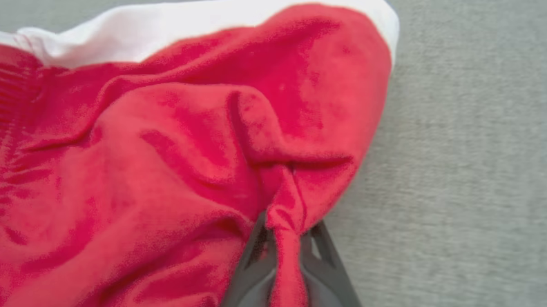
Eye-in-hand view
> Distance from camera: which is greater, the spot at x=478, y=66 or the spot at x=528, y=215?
spot at x=478, y=66
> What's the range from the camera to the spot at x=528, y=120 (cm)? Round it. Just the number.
13
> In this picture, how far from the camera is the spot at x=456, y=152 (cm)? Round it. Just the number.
12
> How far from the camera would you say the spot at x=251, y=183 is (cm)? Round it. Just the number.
11
